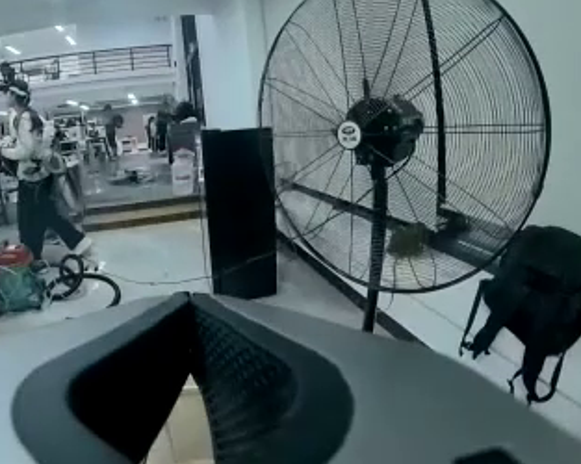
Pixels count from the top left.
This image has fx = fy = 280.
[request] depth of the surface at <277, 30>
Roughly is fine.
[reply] ~2.2 m
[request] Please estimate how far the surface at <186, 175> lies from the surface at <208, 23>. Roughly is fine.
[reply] ~2.3 m
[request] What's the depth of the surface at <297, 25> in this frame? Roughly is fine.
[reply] ~0.7 m
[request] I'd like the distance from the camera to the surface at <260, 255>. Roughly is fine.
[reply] ~1.8 m
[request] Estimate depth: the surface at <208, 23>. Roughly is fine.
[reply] ~3.2 m
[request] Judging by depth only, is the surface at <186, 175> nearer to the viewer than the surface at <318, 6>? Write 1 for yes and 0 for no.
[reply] 0
